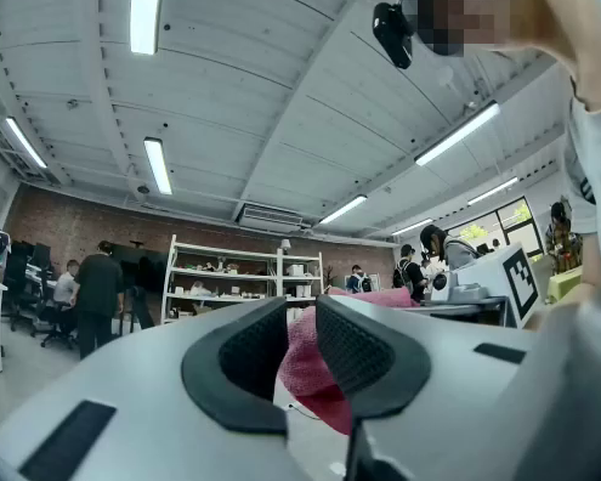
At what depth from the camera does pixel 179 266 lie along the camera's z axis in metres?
3.264

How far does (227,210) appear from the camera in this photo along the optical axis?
4.127 metres

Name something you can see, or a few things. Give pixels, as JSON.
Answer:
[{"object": "red cloth", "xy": [310, 373]}]

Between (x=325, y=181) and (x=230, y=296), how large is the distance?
2.700 m

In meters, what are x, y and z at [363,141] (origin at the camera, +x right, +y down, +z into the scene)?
(0.864, -1.324, 2.166)

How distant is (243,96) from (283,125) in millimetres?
532

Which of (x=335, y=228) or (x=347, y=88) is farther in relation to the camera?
(x=335, y=228)

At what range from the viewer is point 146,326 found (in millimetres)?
1883

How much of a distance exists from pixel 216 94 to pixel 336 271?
472.8 centimetres

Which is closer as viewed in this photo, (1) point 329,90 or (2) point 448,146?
(1) point 329,90

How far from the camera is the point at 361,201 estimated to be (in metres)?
2.986

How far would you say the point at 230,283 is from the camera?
368.9 cm

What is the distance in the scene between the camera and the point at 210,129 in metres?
1.861

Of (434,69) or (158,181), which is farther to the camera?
(158,181)

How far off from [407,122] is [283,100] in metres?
1.559

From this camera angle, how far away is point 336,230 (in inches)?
209.73

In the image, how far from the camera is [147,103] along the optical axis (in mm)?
1341

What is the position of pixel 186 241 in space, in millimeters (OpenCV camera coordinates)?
(-2453, 68, 3601)
